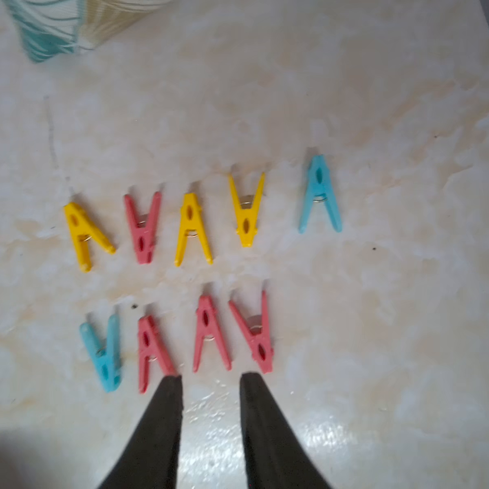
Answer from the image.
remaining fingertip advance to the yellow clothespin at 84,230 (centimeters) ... 14.7
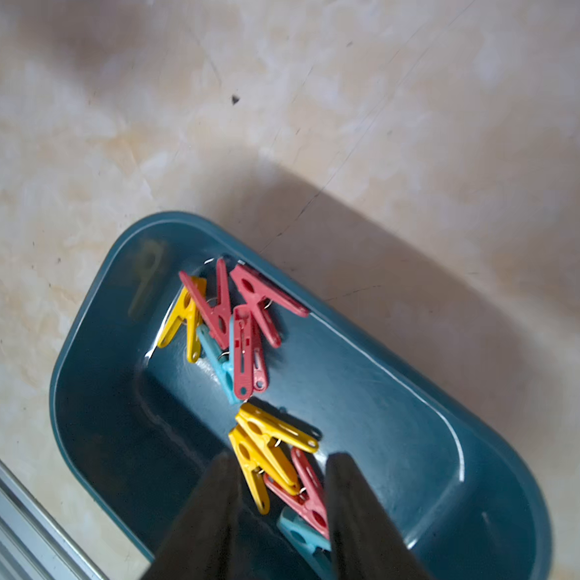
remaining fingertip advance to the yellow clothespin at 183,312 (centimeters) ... 13.9
